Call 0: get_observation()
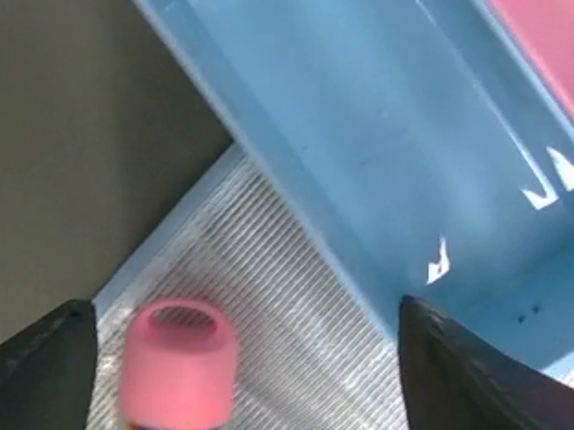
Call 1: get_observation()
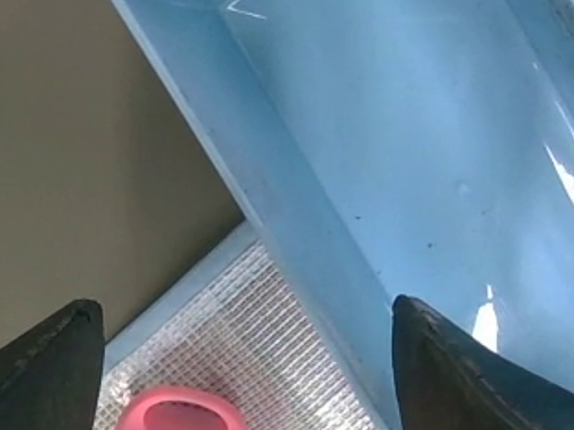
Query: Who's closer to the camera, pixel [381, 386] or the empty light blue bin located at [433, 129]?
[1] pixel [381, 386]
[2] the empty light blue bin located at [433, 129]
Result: [1]
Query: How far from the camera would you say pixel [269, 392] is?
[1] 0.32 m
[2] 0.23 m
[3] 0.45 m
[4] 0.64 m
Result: [2]
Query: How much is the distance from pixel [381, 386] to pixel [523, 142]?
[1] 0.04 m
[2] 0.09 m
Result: [2]
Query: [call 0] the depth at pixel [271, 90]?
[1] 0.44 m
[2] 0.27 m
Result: [2]
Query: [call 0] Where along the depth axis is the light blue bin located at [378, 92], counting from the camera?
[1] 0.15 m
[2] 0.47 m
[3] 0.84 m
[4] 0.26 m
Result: [4]
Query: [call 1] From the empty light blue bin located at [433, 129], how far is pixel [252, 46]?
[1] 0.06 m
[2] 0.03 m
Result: [1]
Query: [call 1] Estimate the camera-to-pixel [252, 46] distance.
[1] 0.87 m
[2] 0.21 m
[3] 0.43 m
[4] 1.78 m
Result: [2]
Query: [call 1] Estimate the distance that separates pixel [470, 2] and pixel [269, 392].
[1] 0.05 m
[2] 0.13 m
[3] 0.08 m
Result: [2]
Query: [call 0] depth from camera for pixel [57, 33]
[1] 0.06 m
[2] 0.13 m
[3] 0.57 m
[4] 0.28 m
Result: [4]
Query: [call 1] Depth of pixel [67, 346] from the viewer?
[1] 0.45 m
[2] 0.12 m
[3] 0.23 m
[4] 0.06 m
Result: [2]
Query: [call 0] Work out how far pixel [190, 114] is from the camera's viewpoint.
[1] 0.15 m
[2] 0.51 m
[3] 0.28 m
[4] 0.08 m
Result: [3]
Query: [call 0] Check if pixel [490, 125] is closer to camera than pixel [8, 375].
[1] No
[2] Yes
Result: [1]
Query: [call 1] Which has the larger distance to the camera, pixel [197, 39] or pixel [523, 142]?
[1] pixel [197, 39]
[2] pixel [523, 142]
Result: [2]
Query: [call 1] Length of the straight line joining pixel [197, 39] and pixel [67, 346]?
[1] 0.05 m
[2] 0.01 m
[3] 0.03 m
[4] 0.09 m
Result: [4]
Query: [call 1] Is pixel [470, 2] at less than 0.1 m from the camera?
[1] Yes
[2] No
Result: [2]
